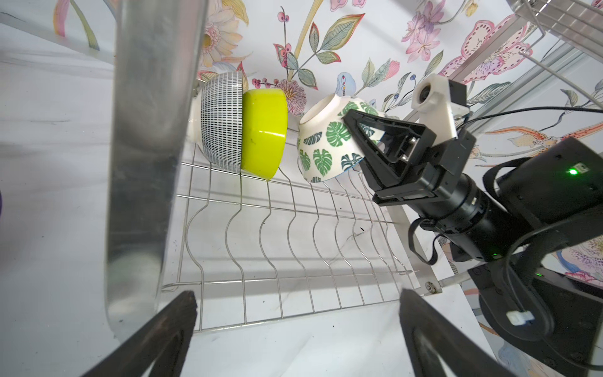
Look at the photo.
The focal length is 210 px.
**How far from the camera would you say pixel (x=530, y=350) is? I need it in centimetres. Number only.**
16.4

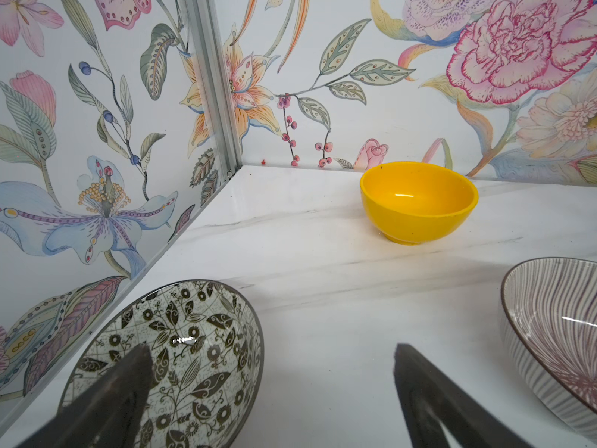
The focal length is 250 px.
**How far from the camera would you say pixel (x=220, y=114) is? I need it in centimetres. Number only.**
45.8

